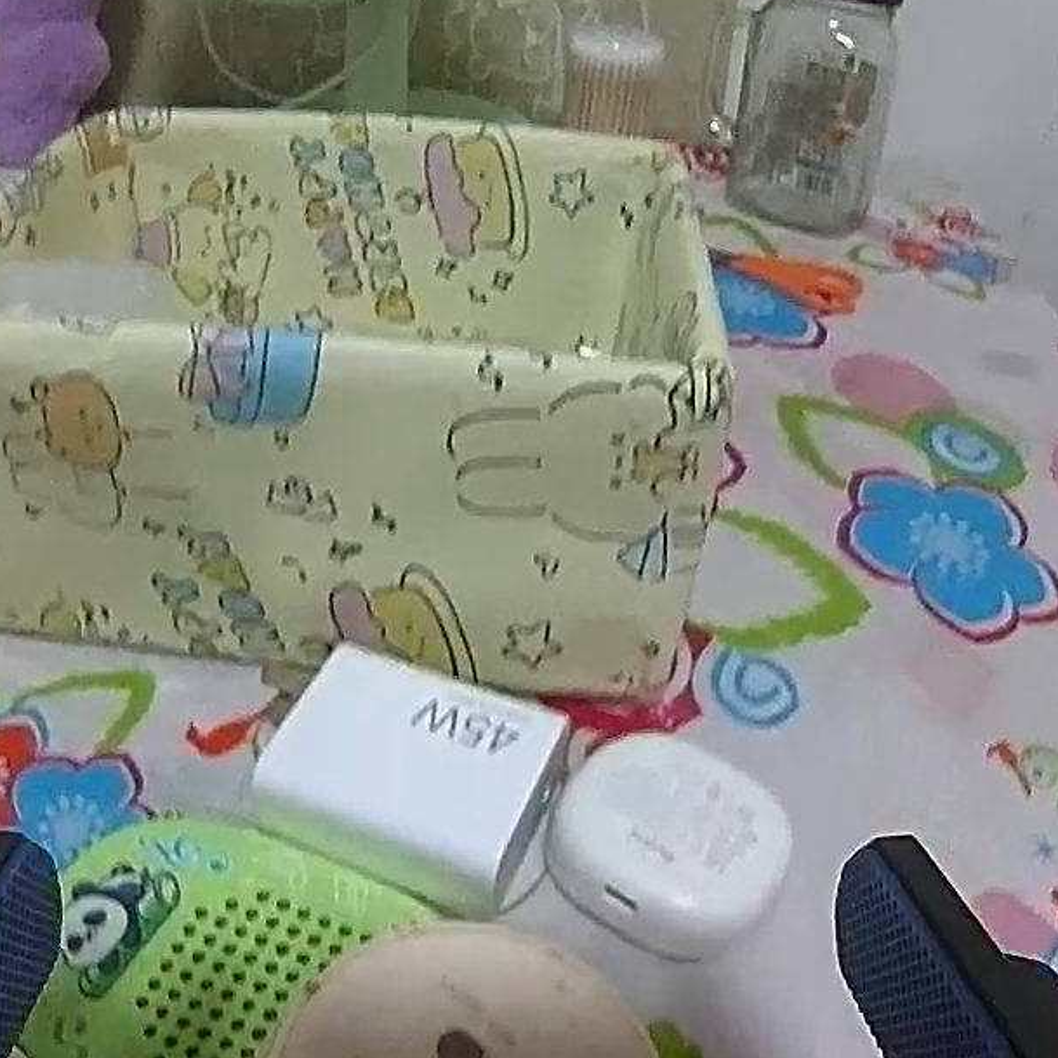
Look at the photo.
Of the purple plush near (14, 51) and the white charger near (410, 773), the more remote from the camera is the purple plush.
Measured from the camera, the yellow cartoon-print fabric basket near (429, 405) is 0.212 m away.
The estimated width of the white charger near (410, 773) is 0.059 m.
Going straight from the yellow cartoon-print fabric basket near (429, 405) to the purple plush near (14, 51) covers 0.491 m.
